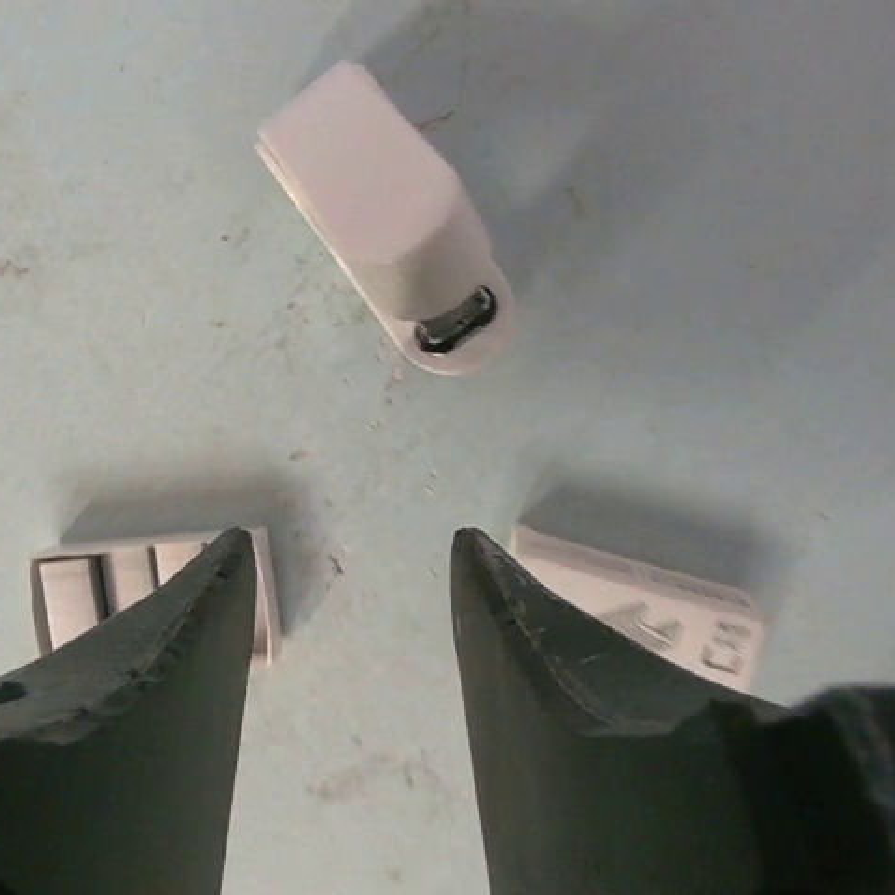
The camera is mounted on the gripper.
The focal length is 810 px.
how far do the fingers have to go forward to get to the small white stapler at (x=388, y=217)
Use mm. Looks like 25 millimeters.
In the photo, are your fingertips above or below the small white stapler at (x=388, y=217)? The fingertips appear below the small white stapler at (x=388, y=217) in the photo.
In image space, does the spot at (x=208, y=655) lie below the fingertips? Yes.
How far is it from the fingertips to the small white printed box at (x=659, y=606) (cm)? 6.8 centimeters, roughly.
